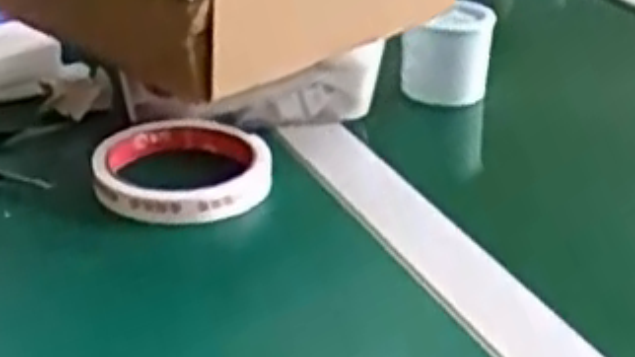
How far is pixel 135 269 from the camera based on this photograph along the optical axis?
56.2 cm

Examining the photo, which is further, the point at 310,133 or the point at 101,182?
the point at 310,133

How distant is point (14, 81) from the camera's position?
27.78 inches

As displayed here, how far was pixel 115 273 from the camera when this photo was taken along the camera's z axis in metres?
0.568

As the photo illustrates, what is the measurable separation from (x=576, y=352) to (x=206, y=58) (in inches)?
8.22

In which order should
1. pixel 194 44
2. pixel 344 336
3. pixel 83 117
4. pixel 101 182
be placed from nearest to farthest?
pixel 344 336 → pixel 194 44 → pixel 101 182 → pixel 83 117

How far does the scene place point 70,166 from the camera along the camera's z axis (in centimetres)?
63.6

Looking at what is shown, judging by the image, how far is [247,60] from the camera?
580 mm

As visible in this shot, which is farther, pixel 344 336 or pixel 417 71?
pixel 417 71

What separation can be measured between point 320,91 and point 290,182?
9.4 centimetres

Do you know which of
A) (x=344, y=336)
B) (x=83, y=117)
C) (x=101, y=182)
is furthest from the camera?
(x=83, y=117)

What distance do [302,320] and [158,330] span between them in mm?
65

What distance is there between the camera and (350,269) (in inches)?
20.47

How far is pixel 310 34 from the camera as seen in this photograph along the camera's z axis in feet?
1.950

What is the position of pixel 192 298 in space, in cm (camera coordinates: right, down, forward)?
(-5.4, 5.2, 52.7)

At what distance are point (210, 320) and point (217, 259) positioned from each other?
0.055 metres

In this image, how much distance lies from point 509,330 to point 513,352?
0.046ft

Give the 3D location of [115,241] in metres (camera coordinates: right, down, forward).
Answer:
(-0.098, 0.031, 0.587)

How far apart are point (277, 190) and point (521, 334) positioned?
0.181 metres

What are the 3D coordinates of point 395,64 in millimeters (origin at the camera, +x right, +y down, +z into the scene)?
(46, -69, 730)

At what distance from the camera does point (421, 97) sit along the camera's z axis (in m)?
0.746

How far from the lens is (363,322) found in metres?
0.496

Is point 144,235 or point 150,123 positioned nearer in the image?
point 144,235
